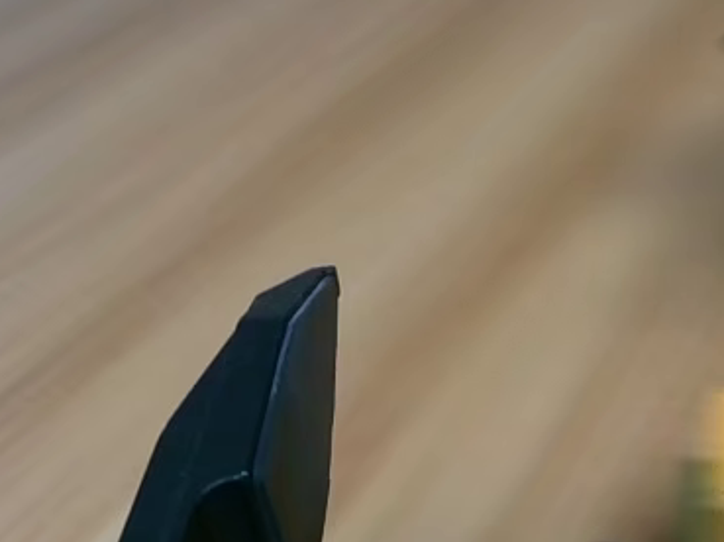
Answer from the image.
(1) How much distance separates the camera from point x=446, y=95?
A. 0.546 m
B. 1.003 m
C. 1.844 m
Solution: A
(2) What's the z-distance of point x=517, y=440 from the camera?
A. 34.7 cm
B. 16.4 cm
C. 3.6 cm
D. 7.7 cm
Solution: A
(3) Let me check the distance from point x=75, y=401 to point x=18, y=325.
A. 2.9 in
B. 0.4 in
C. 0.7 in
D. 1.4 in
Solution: A
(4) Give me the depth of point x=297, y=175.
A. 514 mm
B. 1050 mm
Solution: A
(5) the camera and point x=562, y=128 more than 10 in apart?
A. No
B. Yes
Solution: B
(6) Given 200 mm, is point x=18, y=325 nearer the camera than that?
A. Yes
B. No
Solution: B
